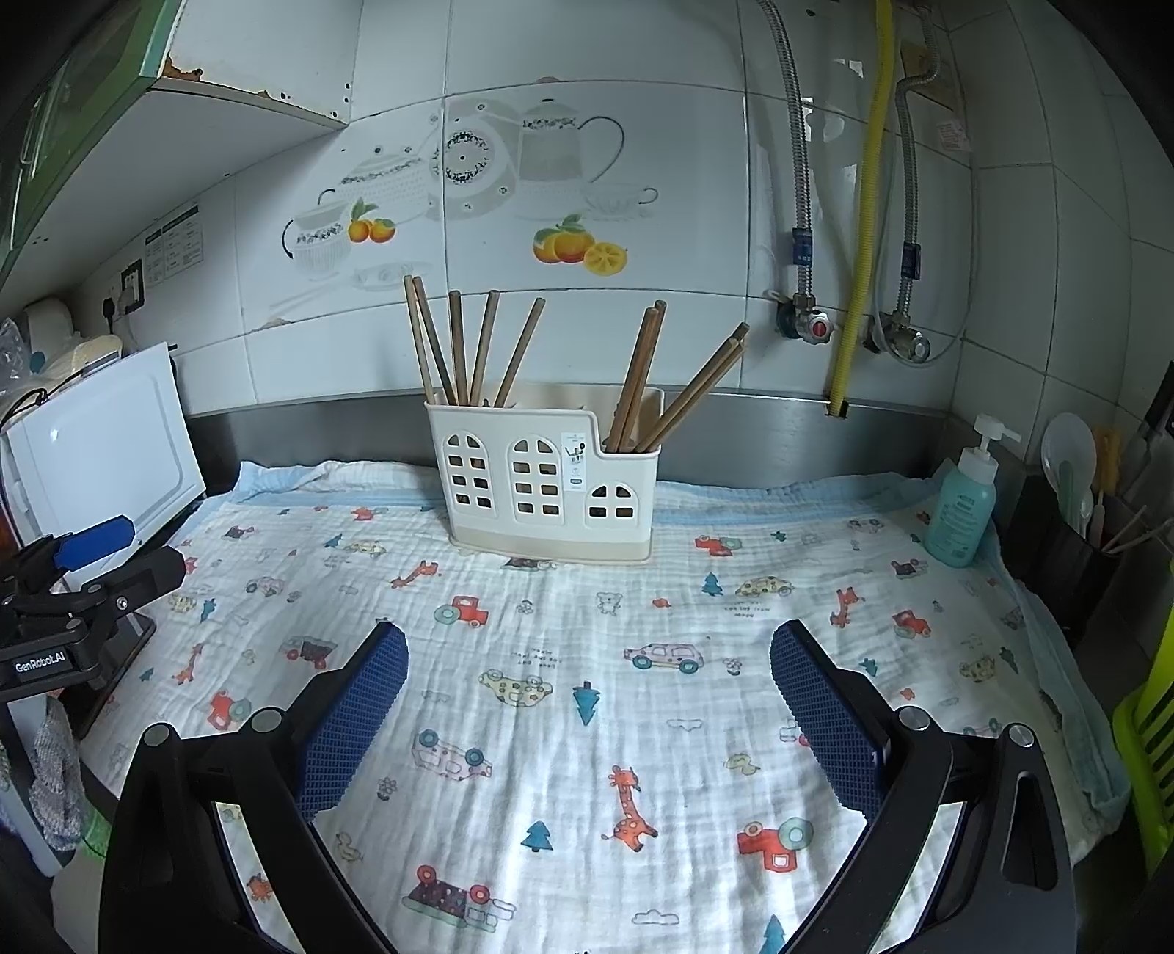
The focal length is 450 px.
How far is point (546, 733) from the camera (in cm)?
25.1
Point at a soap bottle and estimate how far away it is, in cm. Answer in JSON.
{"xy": [968, 488], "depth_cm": 33.8}
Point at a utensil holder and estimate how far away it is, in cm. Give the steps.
Pixel: (527, 475)
Opposite edges: (439, 468), (655, 475)
Size in the image = √((655 − 439)² + (475 − 468)²) = 216 px
Physical size ≈ 18.8 cm
Depth = focal length × physical size / size in the image = 450 × 18.8 / 216 = 39.2 cm
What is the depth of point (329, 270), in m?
0.438
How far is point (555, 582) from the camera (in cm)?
37.6
